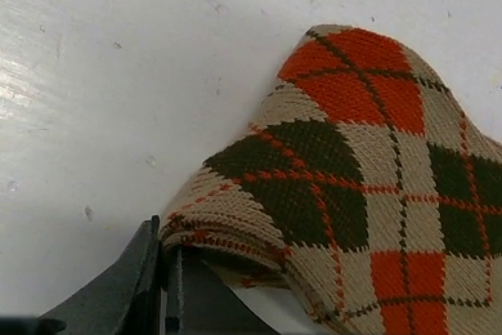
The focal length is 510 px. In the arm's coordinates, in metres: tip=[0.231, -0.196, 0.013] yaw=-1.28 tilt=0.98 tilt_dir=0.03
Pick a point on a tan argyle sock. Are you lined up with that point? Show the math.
Tan argyle sock: at (404, 223)
Spot straight below the gripper: (169, 234)
Gap right in the picture ~ 0.067 m
Gap up in the picture ~ 0.004 m
Picture right, in the arm's axes = (cos(yaw), sin(yaw)) = (cos(-1.28), sin(-1.28)) = (0.287, -0.958)
Picture up, in the arm's axes = (-sin(yaw), cos(yaw)) = (0.958, 0.287)
Move = gap right * picture right + gap up * picture up = 0.067 * (0.287, -0.958) + 0.004 * (0.958, 0.287) = (0.023, -0.063) m
New position = tip + move = (0.231, -0.196) + (0.023, -0.063) = (0.254, -0.259) m
Distance to move = sqrt(0.023**2 + (-0.063)**2) = 0.067 m
Lined up (within 0.02 m)? 0.067 >= 0.02, so no
